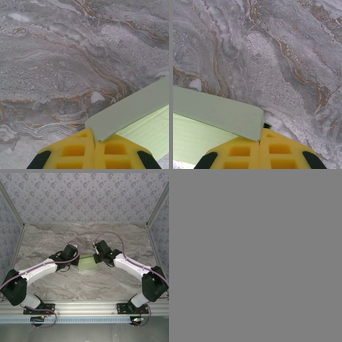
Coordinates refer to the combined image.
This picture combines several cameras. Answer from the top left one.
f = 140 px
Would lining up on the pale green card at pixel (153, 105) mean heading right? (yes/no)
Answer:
yes
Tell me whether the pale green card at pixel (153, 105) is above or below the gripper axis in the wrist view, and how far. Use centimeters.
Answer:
2.4 centimeters up
